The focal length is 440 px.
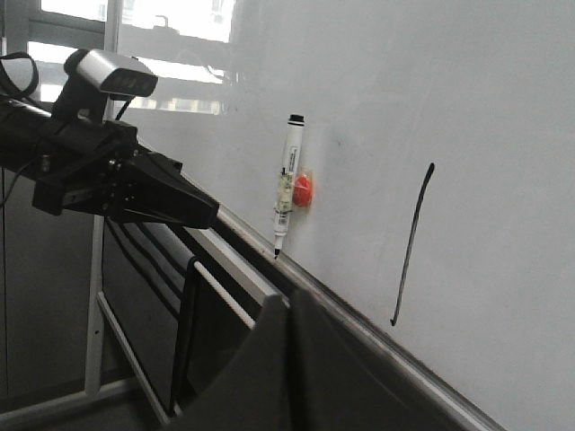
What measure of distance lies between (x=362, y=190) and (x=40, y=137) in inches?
9.82

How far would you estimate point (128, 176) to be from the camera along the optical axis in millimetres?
328

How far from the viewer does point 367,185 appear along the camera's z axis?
357 millimetres

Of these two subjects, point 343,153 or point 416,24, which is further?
point 343,153

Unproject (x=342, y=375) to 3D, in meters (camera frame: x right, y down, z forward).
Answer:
(0.009, 0.028, 0.074)

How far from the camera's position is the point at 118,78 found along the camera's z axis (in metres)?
0.330

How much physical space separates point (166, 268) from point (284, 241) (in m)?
0.312

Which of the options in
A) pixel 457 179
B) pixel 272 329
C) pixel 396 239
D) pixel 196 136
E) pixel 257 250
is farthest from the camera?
pixel 196 136

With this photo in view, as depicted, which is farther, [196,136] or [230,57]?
[196,136]

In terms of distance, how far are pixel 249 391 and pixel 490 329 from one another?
10.08 inches

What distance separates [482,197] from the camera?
0.281m

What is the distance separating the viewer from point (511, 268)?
0.270 m

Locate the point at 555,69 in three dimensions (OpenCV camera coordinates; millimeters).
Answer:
(145, -75, 243)

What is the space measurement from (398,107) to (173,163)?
19.5cm

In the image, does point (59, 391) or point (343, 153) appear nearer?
point (343, 153)

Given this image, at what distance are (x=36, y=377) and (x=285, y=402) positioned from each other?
1.296 metres

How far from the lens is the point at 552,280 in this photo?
0.827ft

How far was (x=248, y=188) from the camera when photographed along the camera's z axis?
50.2 centimetres

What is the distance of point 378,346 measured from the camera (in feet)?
1.160

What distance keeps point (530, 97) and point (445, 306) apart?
0.146m

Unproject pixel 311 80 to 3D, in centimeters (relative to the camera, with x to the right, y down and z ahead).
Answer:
(1.9, -11.6, 40.6)

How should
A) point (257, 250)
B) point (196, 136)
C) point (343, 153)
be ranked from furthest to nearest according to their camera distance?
point (196, 136), point (257, 250), point (343, 153)

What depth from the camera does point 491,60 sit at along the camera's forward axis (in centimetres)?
27.1
